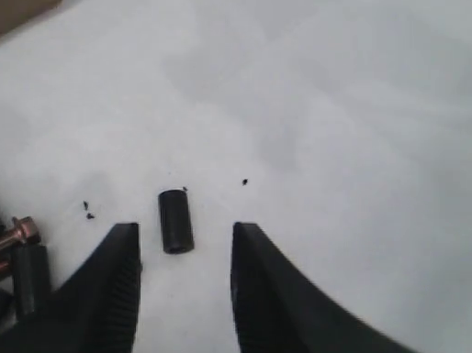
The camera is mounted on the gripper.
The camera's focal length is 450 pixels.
What is the real-world size of the lone sleeve at (174, 222) at its longest?
Options: 1.8 centimeters | 1.0 centimeters | 6.9 centimeters | 3.6 centimeters
Answer: 3.6 centimeters
What would you say the width of the lone sleeve at (174, 222) is in centimeters?
Answer: 1.7 centimeters
What depth would a depth sensor at the camera report for the lone sleeve at (174, 222)?
Options: 25.3 centimeters | 95.3 centimeters | 49.1 centimeters
Answer: 25.3 centimeters
